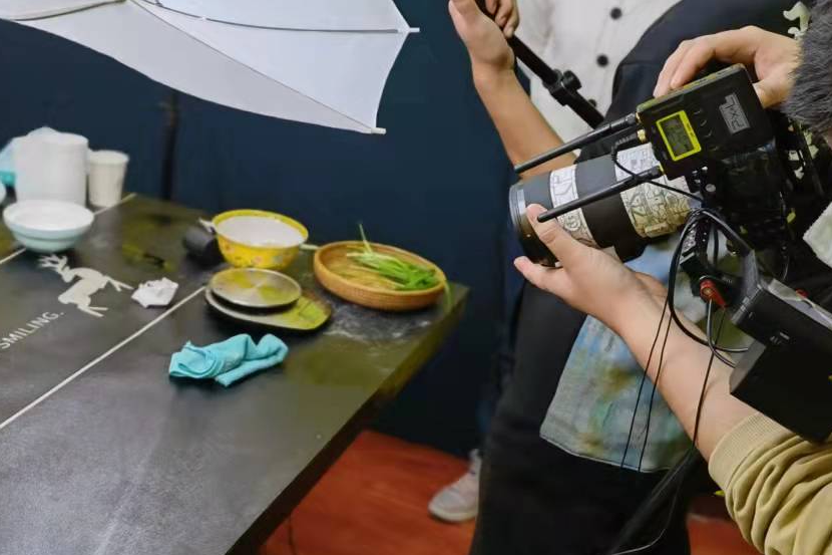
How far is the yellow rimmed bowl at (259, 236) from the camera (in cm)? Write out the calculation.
Edge pixels: (211, 227), (308, 235)
Real span ≈ 20.4 cm
Span in the image = sqrt((308 - 211)^2 + (235 - 227)^2) = 97 px
Focal length ≈ 1170 px
Distance from the camera = focal length * real span / span in the image = 1170 * 20.4 / 97 = 246.1 cm
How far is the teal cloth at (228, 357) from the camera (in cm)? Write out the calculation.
Edge pixels: (168, 370), (288, 351)
Real span ≈ 20.3 cm
Span in the image = sqrt((288 - 168)^2 + (370 - 351)^2) = 121 px
Distance from the camera = focal length * real span / span in the image = 1170 * 20.3 / 121 = 196.3 cm
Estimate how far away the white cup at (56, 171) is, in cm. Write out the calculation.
Edge pixels: (48, 127), (48, 200)
Real span ≈ 15.7 cm
Span in the image = 200 - 127 = 73 px
Distance from the camera = focal length * real span / span in the image = 1170 * 15.7 / 73 = 251.6 cm
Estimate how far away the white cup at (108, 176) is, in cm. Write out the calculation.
Edge pixels: (108, 149), (108, 209)
Real span ≈ 13.4 cm
Span in the image = 209 - 149 = 60 px
Distance from the camera = focal length * real span / span in the image = 1170 * 13.4 / 60 = 261.3 cm
